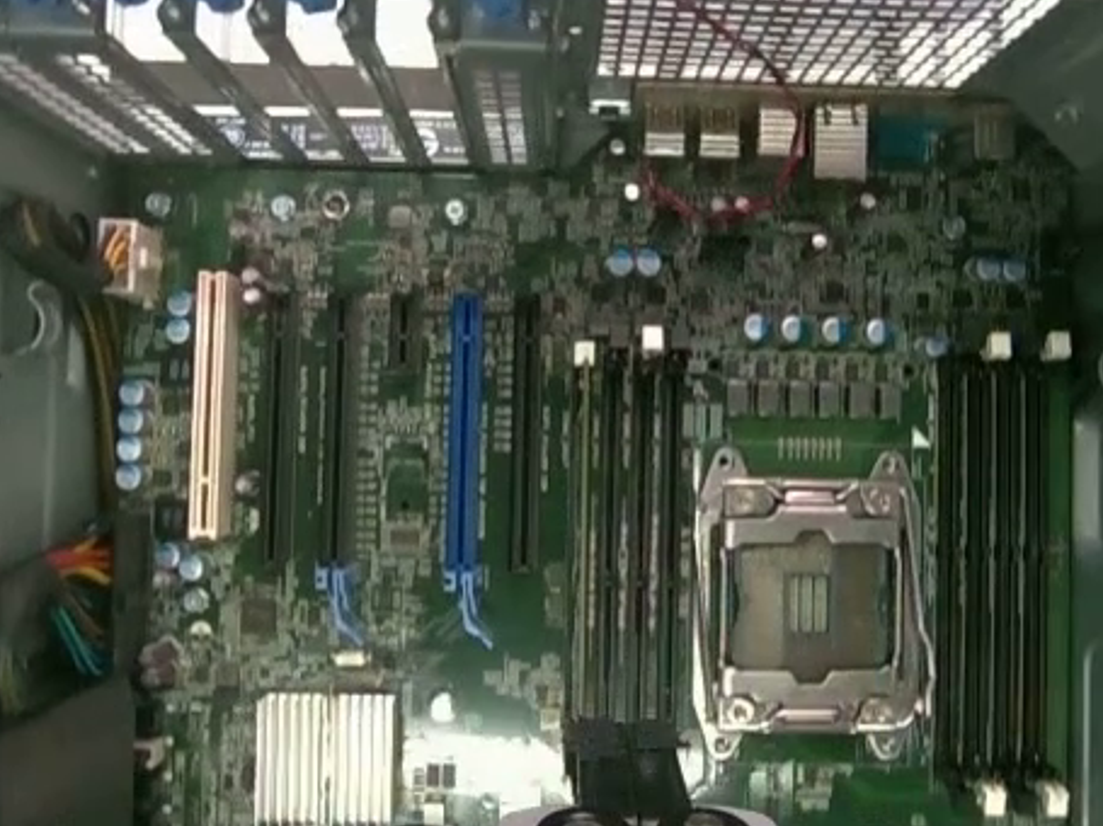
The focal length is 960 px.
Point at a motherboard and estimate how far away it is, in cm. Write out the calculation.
Pixel: (500, 459)
Edge pixels: (155, 535), (1066, 505)
Apparent size = √((1066 - 155)² + (535 - 505)²) = 911 px
Real size ≈ 30.6 cm
Distance = focal length × real size / apparent size = 960 × 30.6 / 911 = 32.2 cm
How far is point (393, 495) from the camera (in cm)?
31.9
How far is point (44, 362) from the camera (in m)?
0.284
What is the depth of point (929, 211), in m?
0.328
